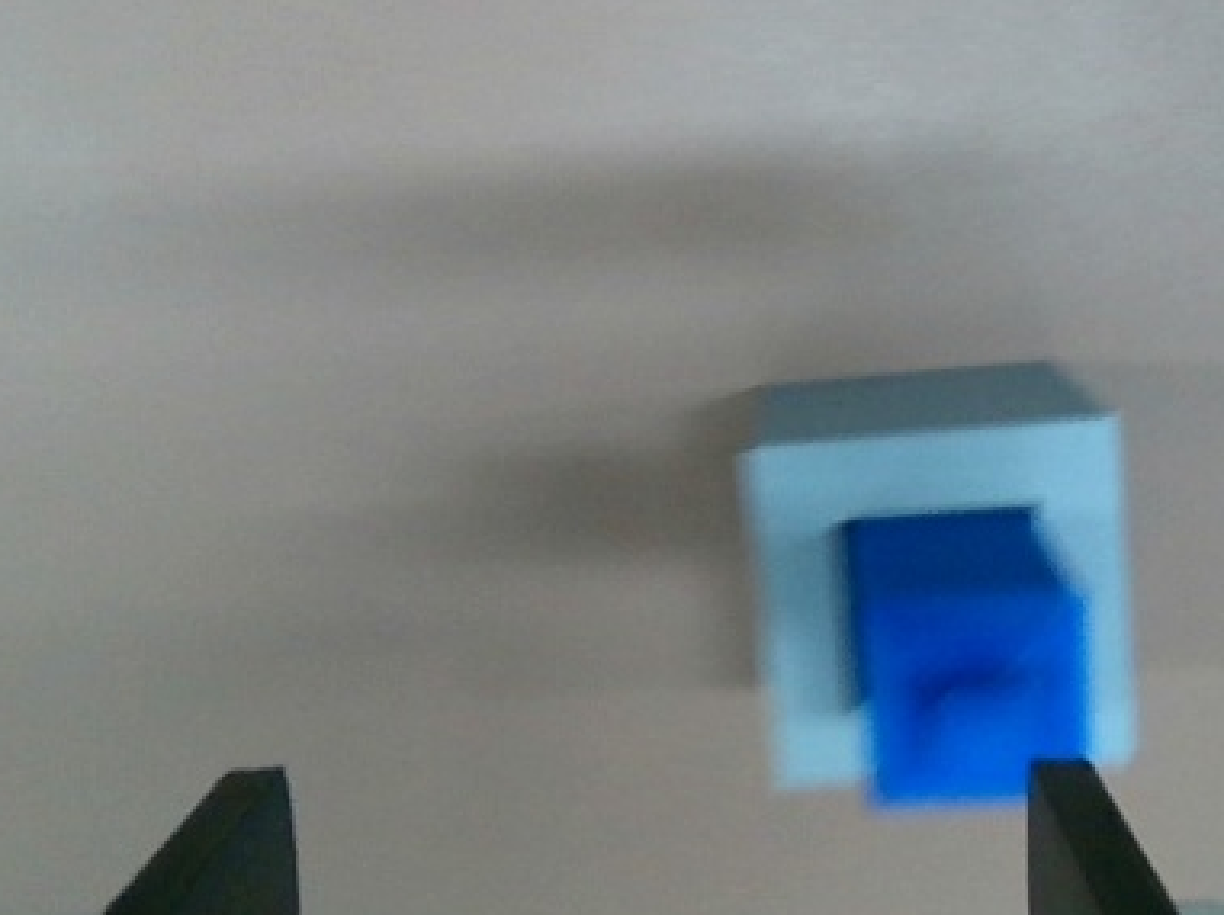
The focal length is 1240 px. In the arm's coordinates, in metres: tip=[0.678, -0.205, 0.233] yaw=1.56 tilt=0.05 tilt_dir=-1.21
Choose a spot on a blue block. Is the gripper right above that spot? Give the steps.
Blue block: at (968, 618)
Where the gripper would land: (748, 439)
Offset right in the picture ≈ 0.049 m
Offset up in the picture ≈ -0.024 m
Picture right, in the arm's axes = (cos(yaw), sin(yaw)) = (cos(1.56), sin(1.56)) = (0.011, 1.000)
Picture up, in the arm's axes = (-sin(yaw), cos(yaw)) = (-1.000, 0.011)
Move = offset right × picture right + offset up × picture up = 0.049 × (0.011, 1.000) + (-0.024) × (-1.000, 0.011) = (0.025, 0.049) m
New position = tip + move = (0.678, -0.205) + (0.025, 0.049) = (0.703, -0.156) m
Distance to move = √(0.025² + 0.049²) = 0.055 m
Lined up (within 0.02 m)? 0.055 ≥ 0.02, so no
